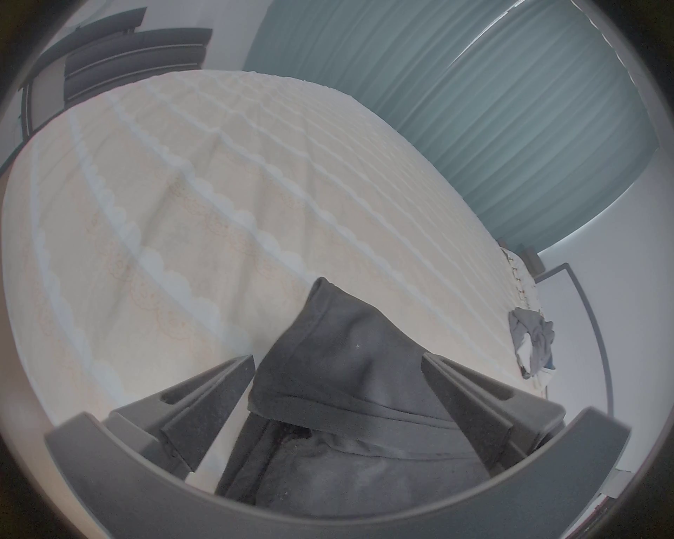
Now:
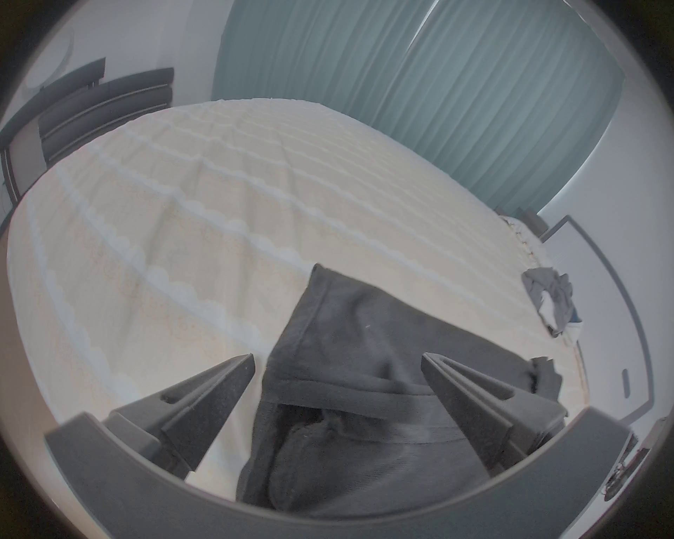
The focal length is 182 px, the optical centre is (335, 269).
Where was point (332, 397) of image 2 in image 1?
[314, 418]
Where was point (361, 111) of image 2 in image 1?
[390, 113]
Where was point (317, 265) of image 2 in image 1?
[322, 279]
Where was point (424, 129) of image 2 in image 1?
[449, 146]
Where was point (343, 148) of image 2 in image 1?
[366, 150]
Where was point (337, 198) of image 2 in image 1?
[351, 205]
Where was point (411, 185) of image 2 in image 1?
[426, 202]
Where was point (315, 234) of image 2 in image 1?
[324, 242]
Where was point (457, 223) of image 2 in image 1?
[461, 250]
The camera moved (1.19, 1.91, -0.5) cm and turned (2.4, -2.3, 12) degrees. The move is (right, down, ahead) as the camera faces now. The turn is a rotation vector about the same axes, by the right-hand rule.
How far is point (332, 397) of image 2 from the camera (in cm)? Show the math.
Same point in image 1: (314, 418)
Lens distortion: too large to triangulate
Estimated depth ≈ 8.9 cm
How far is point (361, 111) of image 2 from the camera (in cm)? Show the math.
Same point in image 1: (390, 113)
Lens distortion: too large to triangulate
Estimated depth ≈ 110.1 cm
